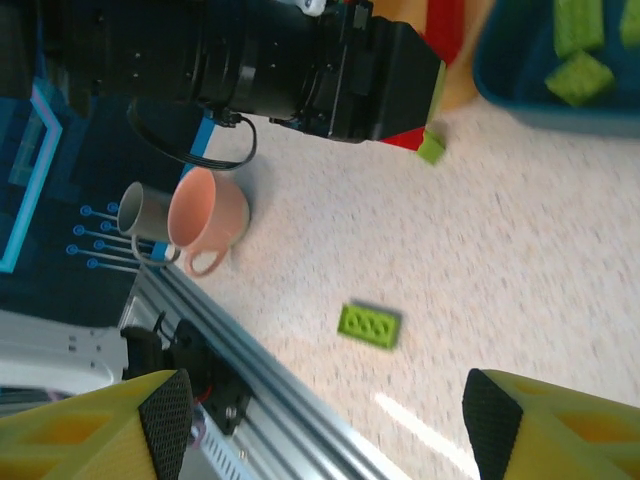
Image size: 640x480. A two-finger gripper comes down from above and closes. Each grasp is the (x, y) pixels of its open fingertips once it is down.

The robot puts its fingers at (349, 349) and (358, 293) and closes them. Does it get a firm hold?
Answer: Yes

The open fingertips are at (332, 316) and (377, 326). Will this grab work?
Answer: No

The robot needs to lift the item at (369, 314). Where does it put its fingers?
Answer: [[365, 352], [376, 300]]

